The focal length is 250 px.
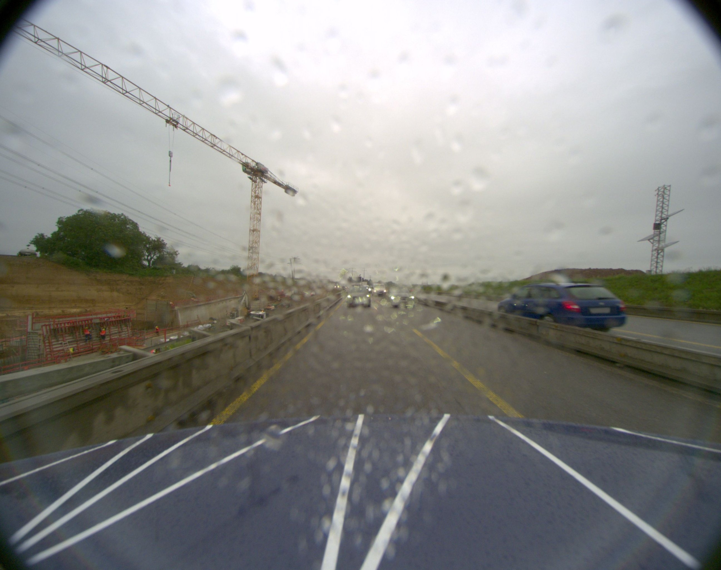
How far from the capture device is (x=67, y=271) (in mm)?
50958

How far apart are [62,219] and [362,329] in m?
81.3

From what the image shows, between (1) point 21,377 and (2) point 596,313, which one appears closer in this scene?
(2) point 596,313

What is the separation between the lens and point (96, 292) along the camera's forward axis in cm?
5094

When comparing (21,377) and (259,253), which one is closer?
(21,377)

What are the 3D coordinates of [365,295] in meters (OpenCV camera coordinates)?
(0.24, 0.56, 18.81)

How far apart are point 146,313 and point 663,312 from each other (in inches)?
2541

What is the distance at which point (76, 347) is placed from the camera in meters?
29.9

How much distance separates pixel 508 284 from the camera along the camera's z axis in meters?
35.7

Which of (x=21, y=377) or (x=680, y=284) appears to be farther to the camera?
(x=21, y=377)

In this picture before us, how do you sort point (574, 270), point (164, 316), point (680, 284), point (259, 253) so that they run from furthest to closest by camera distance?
point (259, 253) → point (164, 316) → point (574, 270) → point (680, 284)

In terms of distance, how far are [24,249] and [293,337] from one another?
8629 centimetres

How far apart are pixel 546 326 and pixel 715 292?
51.5 ft

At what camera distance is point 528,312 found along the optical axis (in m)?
8.40

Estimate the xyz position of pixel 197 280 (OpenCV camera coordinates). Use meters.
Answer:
(-44.38, -1.85, 68.37)

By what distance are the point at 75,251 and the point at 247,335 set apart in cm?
9176

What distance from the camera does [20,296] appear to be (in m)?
43.6

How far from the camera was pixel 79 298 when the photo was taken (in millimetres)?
48580

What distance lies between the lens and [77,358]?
97.7 ft

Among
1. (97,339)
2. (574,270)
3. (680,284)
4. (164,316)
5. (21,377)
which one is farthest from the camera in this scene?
(164,316)

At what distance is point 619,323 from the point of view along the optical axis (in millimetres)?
5396

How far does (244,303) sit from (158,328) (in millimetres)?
15778

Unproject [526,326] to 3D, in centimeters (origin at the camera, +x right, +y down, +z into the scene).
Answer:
(469, 108, 719)
